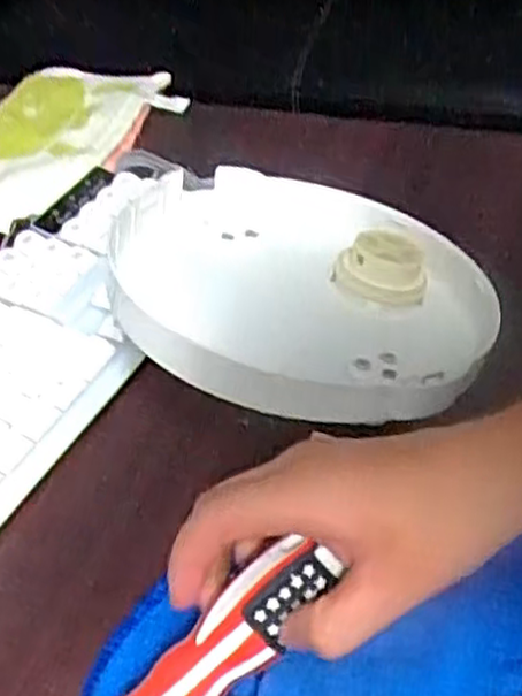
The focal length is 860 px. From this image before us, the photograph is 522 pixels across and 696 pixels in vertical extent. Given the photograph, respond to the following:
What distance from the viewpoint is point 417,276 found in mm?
482

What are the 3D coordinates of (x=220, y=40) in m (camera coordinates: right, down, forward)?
(-0.030, -0.225, 0.659)

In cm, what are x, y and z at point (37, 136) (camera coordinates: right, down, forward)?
(-18.0, -16.9, 71.9)

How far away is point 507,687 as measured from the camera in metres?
0.305

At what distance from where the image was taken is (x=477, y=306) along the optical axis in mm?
471

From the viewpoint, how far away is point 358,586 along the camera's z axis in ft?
0.942

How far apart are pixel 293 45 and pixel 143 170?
13.4 centimetres

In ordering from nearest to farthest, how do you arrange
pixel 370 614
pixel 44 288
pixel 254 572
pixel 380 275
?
pixel 370 614, pixel 254 572, pixel 380 275, pixel 44 288

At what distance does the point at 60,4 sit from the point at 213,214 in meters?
0.335

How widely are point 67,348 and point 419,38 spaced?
25.4 centimetres

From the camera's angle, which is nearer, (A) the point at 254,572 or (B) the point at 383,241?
(A) the point at 254,572

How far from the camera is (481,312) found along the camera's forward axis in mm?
467

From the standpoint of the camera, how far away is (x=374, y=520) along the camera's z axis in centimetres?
29.0

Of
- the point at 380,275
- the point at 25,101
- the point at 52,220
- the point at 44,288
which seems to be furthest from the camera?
the point at 25,101

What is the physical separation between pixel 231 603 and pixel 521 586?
11.7 cm

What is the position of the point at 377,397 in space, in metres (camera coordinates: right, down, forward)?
(0.052, 0.022, 0.383)

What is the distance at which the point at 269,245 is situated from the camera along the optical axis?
0.513m

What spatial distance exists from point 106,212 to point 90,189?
3.4 centimetres

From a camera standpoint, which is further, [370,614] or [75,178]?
[75,178]

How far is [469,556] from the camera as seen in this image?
29.2cm

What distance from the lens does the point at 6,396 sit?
1.538ft

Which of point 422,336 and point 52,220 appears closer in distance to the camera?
point 422,336
